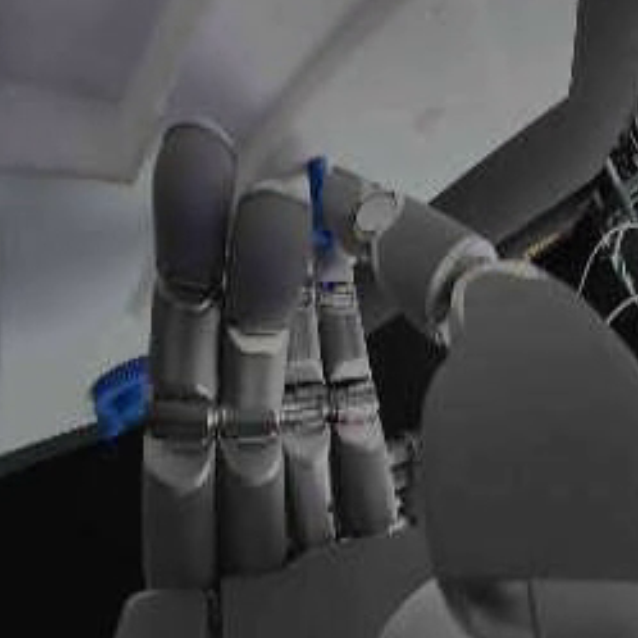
Question: Figure out whether pixel 570,42 or pixel 206,57 is nearer the camera.
Answer: Pixel 206,57 is closest.

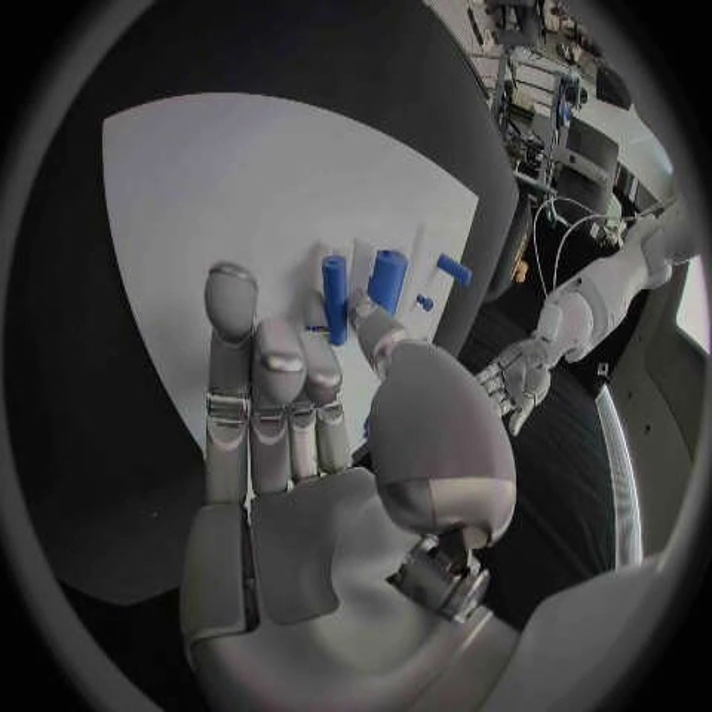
Question: Figure out whether the cylinder at 386,278 or pixel 433,206 is nearer the camera.
Answer: The cylinder at 386,278 is closest.

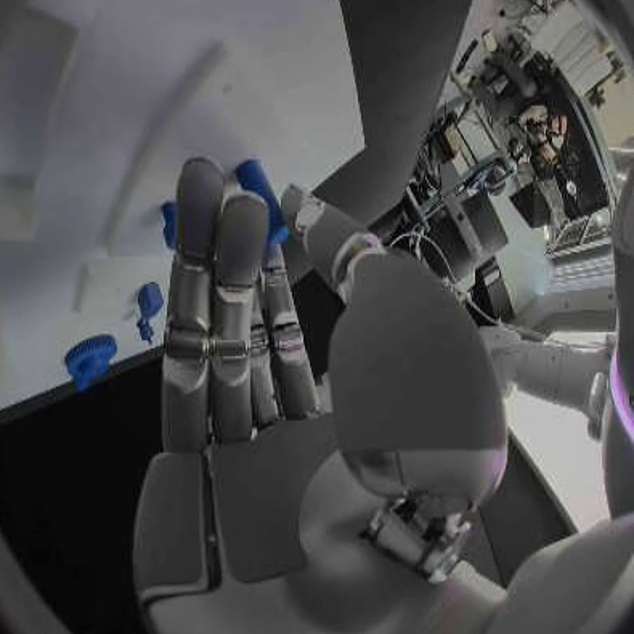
Question: Figure out whether pixel 267,109 or pixel 336,151 is nearer the camera.
Answer: Pixel 267,109 is closest.

